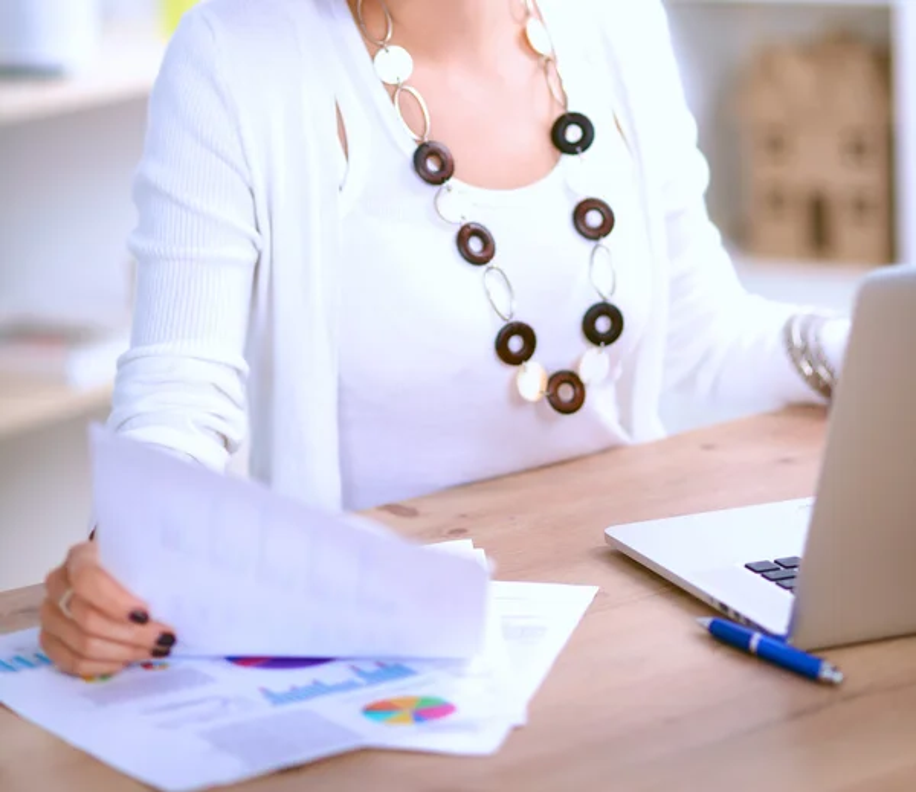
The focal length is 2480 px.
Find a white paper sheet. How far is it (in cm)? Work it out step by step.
Position in the image: (275, 568)
Endpoints: (98, 510), (483, 635)
Size in the image = √((483 − 98)² + (635 − 510)²) = 405 px
Real size ≈ 26.4 cm
Depth = focal length × real size ÷ size in the image = 2480 × 26.4 ÷ 405 = 161.7 cm
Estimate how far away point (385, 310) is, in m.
2.209
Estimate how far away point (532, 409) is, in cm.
228.3
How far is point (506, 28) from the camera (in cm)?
233.1
